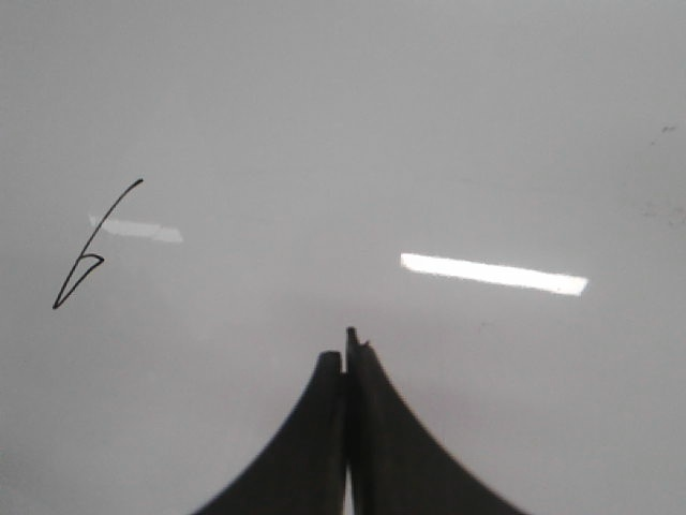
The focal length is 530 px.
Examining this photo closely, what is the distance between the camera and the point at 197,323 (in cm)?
41.0

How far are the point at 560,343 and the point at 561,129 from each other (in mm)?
145

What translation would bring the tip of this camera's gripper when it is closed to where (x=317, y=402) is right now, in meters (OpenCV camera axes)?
(-0.007, -0.005, -0.027)

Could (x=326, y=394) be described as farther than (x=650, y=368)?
No

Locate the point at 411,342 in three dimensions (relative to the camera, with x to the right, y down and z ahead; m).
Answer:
(0.051, 0.069, 0.376)

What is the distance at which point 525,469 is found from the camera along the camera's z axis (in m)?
0.354

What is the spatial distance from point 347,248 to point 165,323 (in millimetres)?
157

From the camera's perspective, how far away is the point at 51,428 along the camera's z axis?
42.9 cm

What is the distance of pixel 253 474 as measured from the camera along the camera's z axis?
0.070m

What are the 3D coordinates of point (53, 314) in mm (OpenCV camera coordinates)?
(-235, 57, 437)

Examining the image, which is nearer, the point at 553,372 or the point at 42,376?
the point at 553,372

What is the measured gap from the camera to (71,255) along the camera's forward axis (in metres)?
0.437

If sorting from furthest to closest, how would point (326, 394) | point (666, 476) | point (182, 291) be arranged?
point (182, 291), point (666, 476), point (326, 394)

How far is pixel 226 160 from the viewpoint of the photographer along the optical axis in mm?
413

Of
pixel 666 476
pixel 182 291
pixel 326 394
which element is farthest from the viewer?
pixel 182 291

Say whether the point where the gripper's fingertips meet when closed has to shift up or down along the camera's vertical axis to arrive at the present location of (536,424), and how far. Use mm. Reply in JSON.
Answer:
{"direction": "down", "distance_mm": 88}

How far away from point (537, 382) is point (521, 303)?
0.176 ft

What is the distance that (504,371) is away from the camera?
362mm

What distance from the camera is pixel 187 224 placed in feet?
1.370

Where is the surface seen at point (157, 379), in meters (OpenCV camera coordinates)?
(-0.142, 0.104, 0.414)

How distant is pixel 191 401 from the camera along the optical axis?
1.333 feet

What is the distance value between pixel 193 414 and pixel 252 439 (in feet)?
0.165

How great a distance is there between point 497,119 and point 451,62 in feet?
0.172

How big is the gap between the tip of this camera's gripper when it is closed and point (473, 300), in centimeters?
26.9

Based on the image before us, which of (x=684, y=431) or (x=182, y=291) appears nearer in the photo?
(x=684, y=431)

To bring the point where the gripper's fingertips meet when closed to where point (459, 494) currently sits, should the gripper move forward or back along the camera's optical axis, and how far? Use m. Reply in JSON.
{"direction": "back", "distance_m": 0.052}

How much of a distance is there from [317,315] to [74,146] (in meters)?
0.249
